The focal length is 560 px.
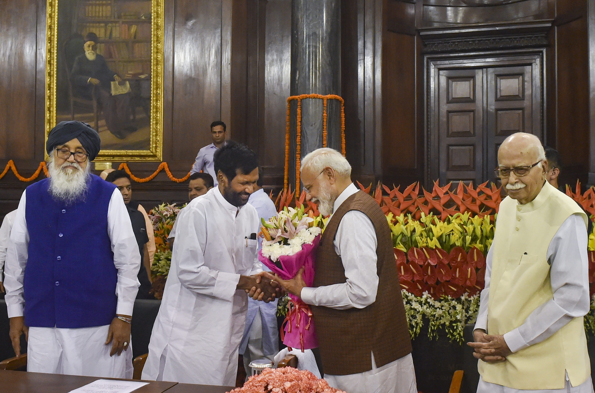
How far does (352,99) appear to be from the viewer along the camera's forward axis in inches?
302

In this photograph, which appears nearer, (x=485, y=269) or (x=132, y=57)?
(x=485, y=269)

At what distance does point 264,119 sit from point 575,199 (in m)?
4.98

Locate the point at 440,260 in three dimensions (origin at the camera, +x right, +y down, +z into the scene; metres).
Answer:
(0.87, 0.39, 3.42)

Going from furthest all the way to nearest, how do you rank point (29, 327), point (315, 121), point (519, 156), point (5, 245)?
point (315, 121) → point (5, 245) → point (29, 327) → point (519, 156)

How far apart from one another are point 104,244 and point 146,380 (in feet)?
2.83

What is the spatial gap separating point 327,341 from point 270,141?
577 cm

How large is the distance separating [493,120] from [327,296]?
21.4 ft

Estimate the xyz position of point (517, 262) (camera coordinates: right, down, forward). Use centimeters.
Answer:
(85, 26, 218)

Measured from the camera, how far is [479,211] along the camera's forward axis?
3.77 m

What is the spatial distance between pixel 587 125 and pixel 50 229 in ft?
21.4

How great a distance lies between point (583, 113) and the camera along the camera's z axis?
23.3ft

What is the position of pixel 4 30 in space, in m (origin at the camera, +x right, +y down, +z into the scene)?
(-4.25, -2.41, 8.15)

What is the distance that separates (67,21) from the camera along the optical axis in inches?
315

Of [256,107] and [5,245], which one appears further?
[256,107]

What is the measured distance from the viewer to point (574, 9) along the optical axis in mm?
7238

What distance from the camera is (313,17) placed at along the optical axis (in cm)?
677

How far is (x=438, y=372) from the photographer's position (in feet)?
11.4

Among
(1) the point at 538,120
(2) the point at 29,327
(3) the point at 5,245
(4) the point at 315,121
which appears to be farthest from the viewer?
(1) the point at 538,120

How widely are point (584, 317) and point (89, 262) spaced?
8.64ft

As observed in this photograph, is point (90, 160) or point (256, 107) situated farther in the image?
point (256, 107)

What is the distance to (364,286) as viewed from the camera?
7.36ft

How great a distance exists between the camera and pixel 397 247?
354cm
